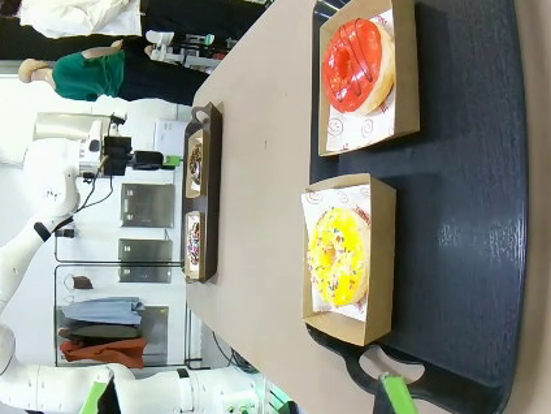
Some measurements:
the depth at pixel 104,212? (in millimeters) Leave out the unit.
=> 4169
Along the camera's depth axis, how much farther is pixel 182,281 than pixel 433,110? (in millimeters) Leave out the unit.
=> 4023
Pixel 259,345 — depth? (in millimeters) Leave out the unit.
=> 706
